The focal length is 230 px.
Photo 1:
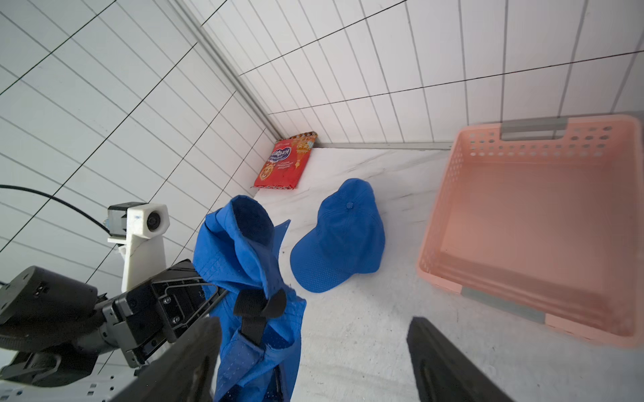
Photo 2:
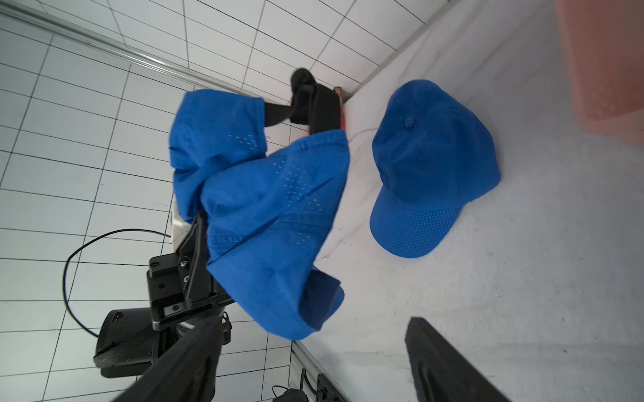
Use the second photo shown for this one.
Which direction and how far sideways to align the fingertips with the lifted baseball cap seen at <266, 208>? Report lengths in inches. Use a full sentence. The side-to-side move that centers the gripper on the lifted baseball cap seen at <266, 208> is 1.3 inches to the left.
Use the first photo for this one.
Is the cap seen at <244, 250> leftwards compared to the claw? yes
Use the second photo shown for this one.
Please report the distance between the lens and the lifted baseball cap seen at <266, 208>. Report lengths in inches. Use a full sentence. Relative to the camera, the lifted baseball cap seen at <266, 208> sits at a depth of 5.9 inches.
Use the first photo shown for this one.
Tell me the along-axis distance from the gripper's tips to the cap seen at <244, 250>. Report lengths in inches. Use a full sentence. Along where the gripper points, the separation between its tips and the cap seen at <244, 250> is 3.6 inches.
